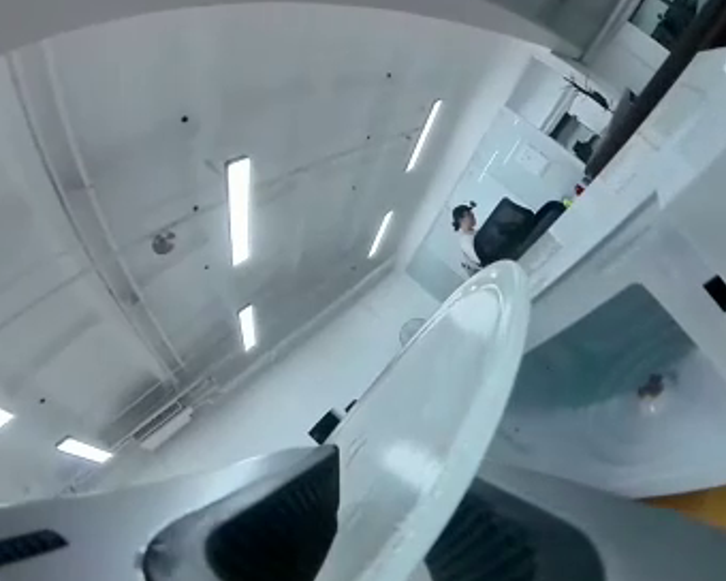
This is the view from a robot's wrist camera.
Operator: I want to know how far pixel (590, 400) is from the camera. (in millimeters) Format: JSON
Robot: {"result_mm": 376}
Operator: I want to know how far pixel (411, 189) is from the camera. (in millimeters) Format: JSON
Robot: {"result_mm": 5155}
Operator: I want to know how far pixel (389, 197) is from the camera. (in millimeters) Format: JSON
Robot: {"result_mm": 4996}
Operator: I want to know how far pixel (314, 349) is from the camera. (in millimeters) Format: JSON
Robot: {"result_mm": 5185}
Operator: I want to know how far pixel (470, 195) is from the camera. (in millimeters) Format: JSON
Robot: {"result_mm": 4756}
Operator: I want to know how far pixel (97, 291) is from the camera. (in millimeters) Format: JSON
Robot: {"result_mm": 2425}
